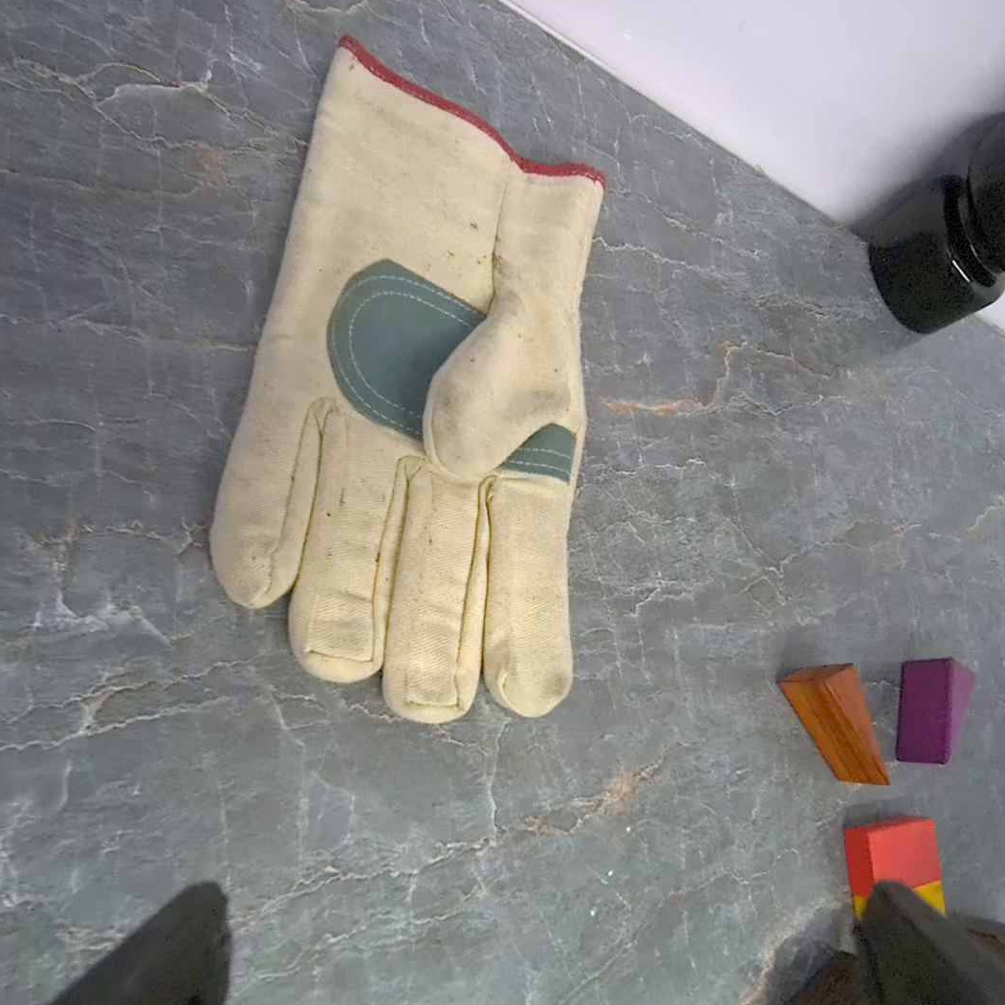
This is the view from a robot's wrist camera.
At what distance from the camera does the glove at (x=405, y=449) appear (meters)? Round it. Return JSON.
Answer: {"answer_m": 0.25}
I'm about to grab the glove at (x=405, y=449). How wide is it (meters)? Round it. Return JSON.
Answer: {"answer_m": 0.13}
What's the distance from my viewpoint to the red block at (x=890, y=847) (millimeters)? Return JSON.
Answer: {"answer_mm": 337}
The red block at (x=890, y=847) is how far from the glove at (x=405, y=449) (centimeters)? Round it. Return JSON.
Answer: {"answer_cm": 31}
